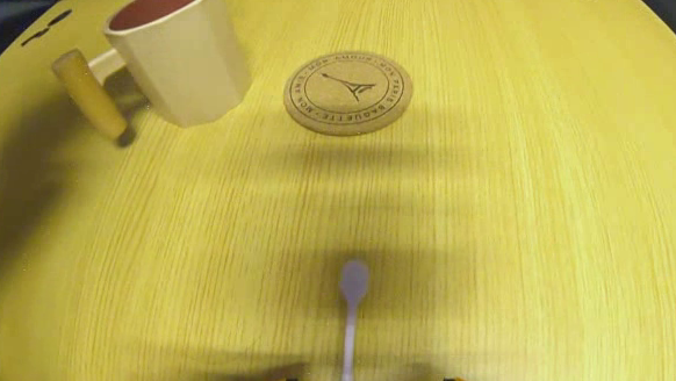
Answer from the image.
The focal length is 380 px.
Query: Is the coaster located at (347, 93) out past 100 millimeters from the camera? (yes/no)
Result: yes
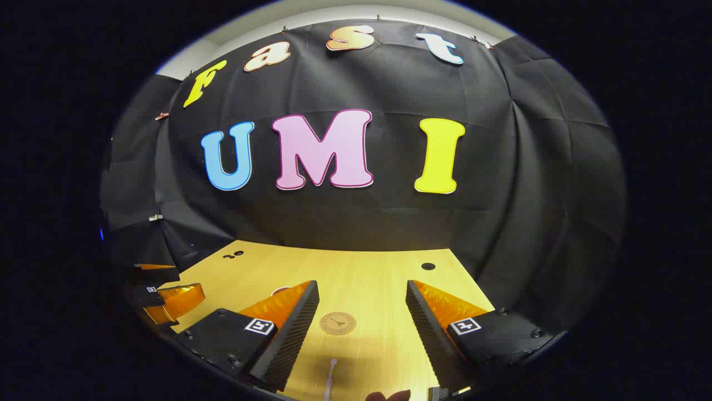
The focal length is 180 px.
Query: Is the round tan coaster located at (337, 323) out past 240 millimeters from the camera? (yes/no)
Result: yes
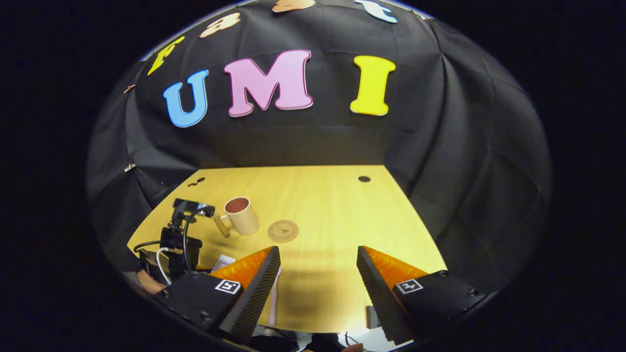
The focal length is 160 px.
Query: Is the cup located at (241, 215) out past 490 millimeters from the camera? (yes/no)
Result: no
